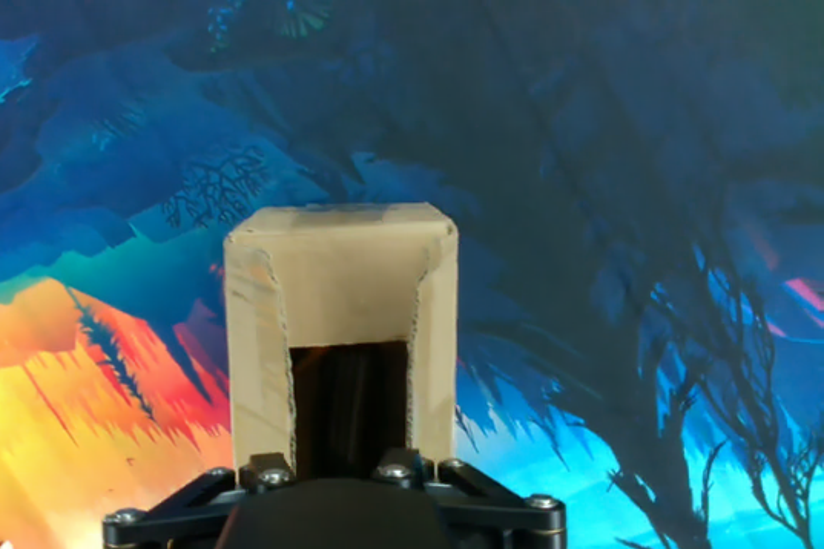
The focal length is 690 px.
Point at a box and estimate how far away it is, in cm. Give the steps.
Pixel: (341, 270)
Endpoints: (229, 343), (454, 337)
Apparent span = √((454 - 229)² + (343 - 337)²) = 225 px
Real span ≈ 10.5 cm
Distance from the camera = focal length × real span / apparent span = 690 × 10.5 / 225 = 32.2 cm
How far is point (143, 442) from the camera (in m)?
0.50
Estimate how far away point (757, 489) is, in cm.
49.4
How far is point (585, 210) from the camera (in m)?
0.46
